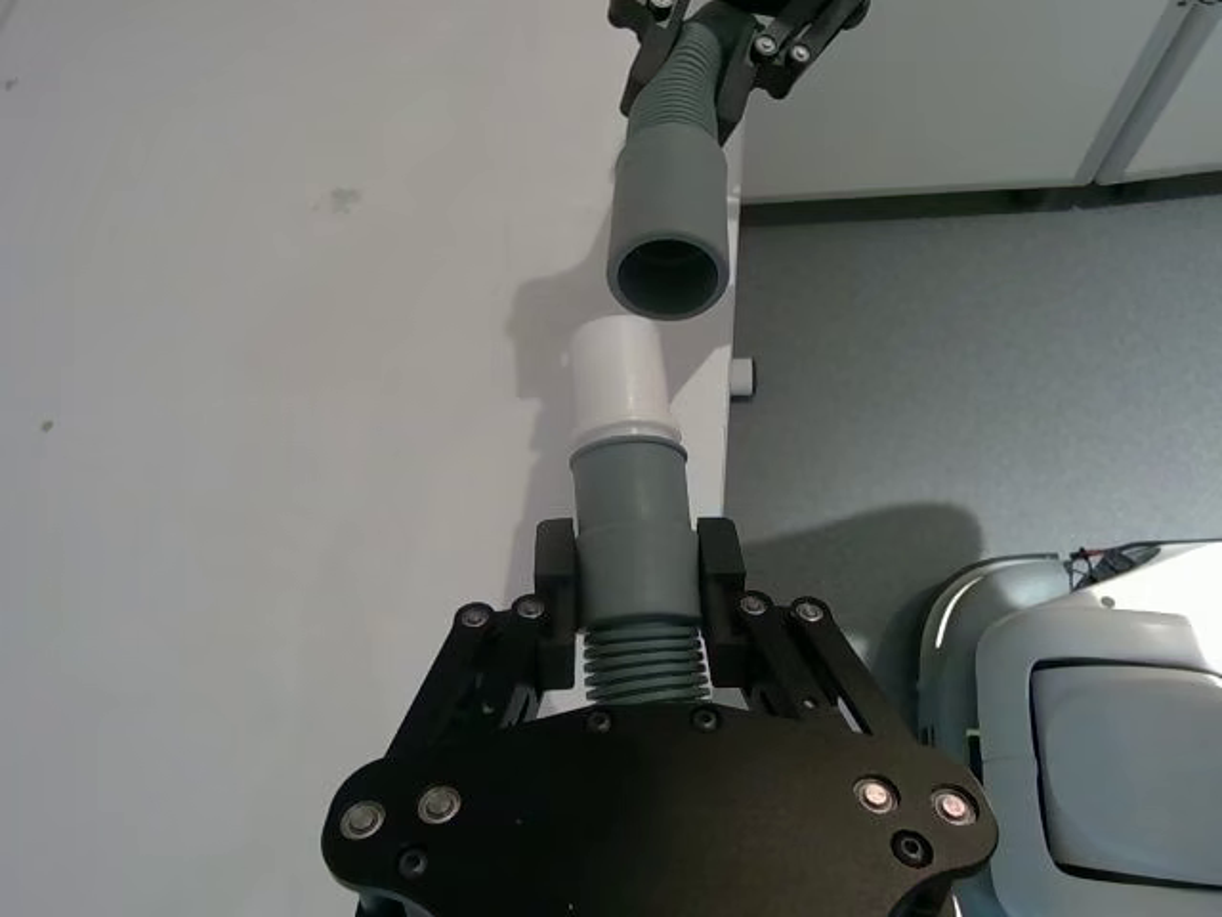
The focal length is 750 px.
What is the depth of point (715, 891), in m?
0.10
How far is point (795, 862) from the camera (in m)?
0.10
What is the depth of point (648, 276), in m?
0.22
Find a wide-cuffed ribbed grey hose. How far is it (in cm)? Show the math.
Location: (669, 256)
Endpoints: (622, 154), (724, 164)
Apparent size = √((724 − 622)² + (164 − 154)²) = 102 px
True size ≈ 2.9 cm
Depth = focal length × true size / apparent size = 750 × 2.9 / 102 = 21.3 cm
